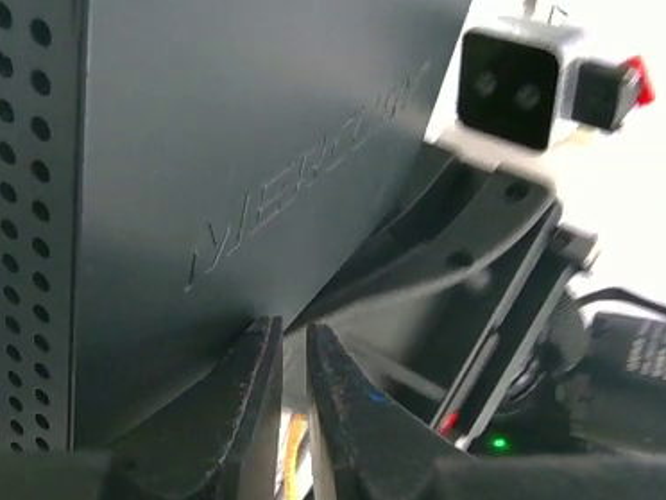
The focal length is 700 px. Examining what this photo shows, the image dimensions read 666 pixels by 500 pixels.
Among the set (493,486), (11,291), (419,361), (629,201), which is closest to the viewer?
(493,486)

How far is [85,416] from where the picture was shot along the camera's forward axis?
0.095m

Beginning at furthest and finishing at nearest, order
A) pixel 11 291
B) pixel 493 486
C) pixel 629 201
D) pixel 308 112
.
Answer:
pixel 629 201, pixel 308 112, pixel 11 291, pixel 493 486

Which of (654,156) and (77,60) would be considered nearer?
(77,60)

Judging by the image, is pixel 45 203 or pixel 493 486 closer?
pixel 493 486

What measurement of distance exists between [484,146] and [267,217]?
15.9 cm

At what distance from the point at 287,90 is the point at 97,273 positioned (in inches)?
1.75

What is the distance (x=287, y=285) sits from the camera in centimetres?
15.7

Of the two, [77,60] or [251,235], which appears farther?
[251,235]

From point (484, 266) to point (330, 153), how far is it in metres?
0.101

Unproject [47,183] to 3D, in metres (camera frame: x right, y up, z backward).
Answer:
(-0.030, 0.007, -0.072)

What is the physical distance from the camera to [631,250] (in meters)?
0.703

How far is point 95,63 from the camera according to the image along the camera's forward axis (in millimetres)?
65

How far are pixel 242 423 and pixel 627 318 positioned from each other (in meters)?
0.250

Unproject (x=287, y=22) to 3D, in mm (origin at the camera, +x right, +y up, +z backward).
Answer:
(-6, 32, -99)

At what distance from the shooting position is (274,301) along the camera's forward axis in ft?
0.504

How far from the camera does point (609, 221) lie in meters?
0.703

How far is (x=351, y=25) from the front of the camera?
123 mm

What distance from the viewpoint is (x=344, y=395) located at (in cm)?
9.9

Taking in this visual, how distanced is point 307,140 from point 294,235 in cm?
2.4

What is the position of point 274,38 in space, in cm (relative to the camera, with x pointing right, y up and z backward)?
(-0.8, 2.9, -9.8)

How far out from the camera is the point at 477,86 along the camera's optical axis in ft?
0.868
